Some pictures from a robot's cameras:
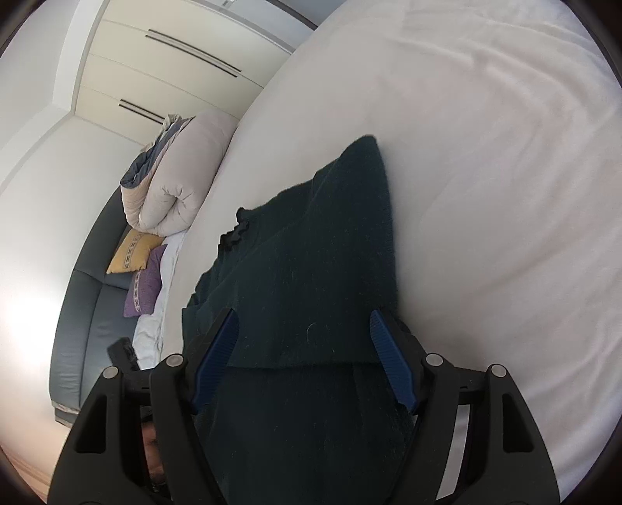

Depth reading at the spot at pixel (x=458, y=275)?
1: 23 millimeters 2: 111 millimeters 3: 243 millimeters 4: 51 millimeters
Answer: 2: 111 millimeters
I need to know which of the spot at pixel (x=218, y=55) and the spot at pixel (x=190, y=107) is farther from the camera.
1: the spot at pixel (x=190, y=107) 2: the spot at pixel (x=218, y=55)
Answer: 1: the spot at pixel (x=190, y=107)
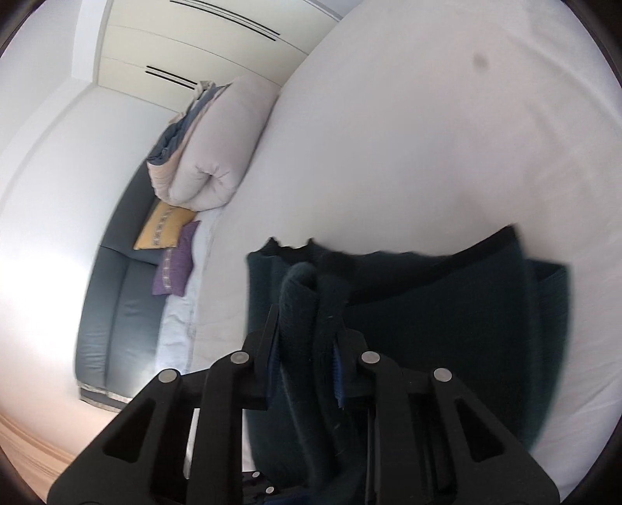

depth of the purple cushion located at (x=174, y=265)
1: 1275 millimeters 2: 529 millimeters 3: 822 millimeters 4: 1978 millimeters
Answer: 1: 1275 millimeters
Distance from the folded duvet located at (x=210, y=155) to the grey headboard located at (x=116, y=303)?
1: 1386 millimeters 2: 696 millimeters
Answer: 1: 1386 millimeters
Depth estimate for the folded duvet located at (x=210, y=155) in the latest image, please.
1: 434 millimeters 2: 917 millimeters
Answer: 2: 917 millimeters
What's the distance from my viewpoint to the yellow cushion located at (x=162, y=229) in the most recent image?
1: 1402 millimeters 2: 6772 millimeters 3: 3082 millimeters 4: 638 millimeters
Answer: 1: 1402 millimeters
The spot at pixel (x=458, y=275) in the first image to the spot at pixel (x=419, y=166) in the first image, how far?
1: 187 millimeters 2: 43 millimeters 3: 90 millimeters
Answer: 3: 90 millimeters
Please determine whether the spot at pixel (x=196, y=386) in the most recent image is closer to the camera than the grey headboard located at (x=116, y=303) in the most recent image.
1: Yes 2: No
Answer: 1: Yes
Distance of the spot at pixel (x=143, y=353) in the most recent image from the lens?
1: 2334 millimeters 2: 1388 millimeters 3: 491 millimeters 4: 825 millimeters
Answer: 2: 1388 millimeters
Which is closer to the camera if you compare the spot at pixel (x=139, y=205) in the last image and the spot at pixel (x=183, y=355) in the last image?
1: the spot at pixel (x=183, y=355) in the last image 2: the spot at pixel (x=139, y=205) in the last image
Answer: 1: the spot at pixel (x=183, y=355) in the last image
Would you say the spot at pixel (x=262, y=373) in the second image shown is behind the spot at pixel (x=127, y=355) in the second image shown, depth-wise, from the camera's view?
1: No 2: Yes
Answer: 1: No
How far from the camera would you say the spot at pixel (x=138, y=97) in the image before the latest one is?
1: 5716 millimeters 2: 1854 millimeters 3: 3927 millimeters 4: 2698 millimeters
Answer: 2: 1854 millimeters
